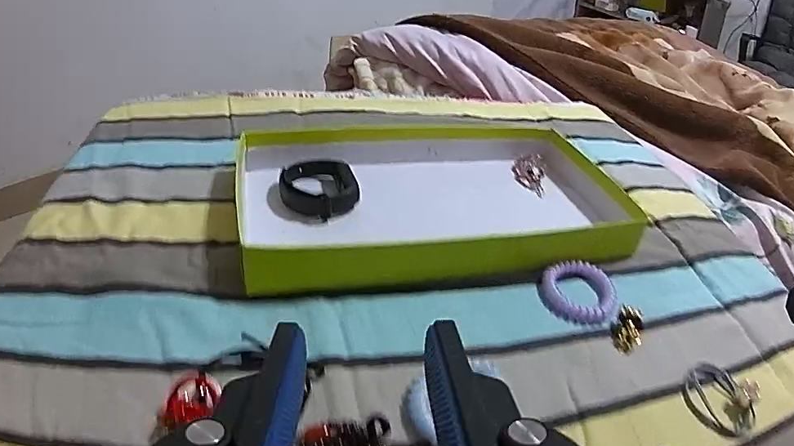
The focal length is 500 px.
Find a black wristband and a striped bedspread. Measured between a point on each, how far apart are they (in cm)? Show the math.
Black wristband: pixel (331, 202), depth: about 33.6 cm
Striped bedspread: pixel (118, 292), depth: about 26.2 cm
Offset across the image: about 13.0 cm
Depth offset = 33.6 - 26.2 = 7.4 cm
Straight-line distance = sqrt(offset across the image^2 + depth offset^2) = sqrt(13.0^2 + 7.4^2) = 15.0 cm
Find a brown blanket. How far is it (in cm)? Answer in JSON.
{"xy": [604, 73], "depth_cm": 74.6}
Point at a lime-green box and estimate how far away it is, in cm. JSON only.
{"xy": [403, 262], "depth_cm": 28.2}
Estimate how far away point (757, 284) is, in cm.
30.6
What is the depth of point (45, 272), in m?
0.267
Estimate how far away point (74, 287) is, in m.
0.260
